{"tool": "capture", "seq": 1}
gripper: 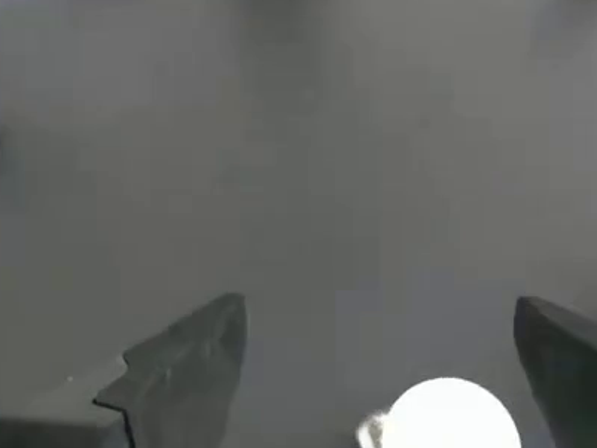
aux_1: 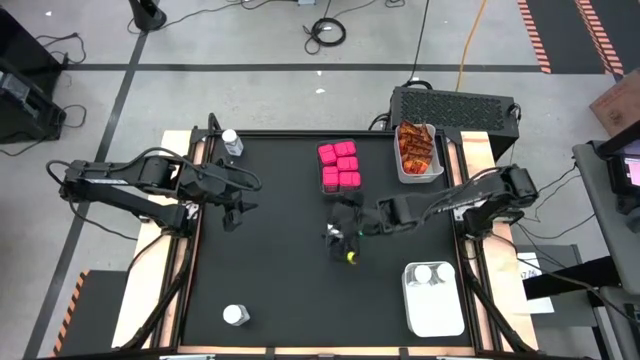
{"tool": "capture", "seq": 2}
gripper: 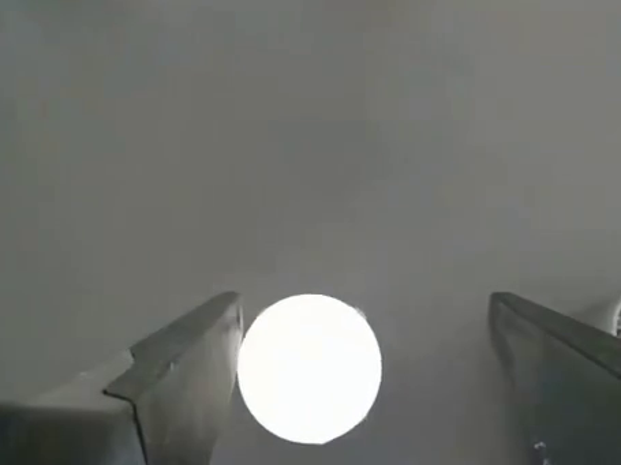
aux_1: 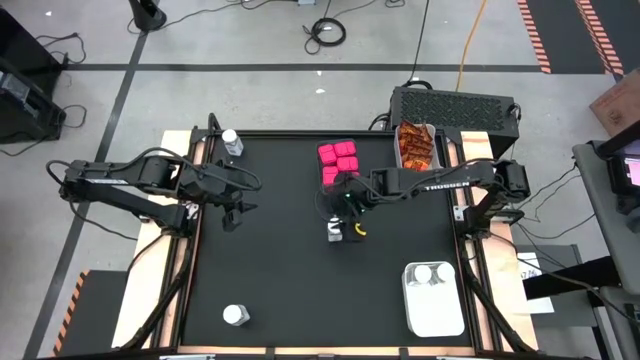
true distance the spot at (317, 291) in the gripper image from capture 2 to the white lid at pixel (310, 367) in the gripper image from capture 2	0.118 metres
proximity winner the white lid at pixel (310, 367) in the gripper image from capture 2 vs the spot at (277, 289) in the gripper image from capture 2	the white lid at pixel (310, 367) in the gripper image from capture 2
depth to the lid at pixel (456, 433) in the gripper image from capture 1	0.154 metres
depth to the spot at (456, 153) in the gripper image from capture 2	0.272 metres
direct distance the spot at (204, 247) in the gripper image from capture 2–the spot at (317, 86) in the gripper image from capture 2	0.126 metres
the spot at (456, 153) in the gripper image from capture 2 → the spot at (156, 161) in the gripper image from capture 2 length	0.185 metres
